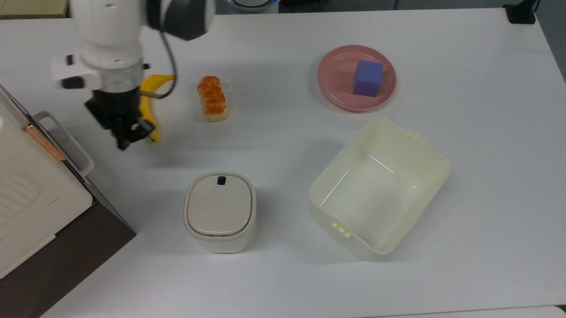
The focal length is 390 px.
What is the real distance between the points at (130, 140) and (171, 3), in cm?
26.9
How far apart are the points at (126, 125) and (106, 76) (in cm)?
13.6
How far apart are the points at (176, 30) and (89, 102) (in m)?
0.226
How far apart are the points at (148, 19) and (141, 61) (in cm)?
6.2
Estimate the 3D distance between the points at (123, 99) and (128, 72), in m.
0.060
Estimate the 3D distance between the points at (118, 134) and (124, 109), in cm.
9.6
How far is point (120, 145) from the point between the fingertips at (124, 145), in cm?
1.2
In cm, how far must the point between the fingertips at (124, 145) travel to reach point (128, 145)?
1.9
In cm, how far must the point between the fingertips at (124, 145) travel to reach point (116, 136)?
3.8
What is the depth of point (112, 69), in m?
0.558
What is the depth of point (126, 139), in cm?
72.7
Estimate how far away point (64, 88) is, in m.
0.569
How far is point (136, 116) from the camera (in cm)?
67.1
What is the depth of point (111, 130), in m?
0.716
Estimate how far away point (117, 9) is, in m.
0.490
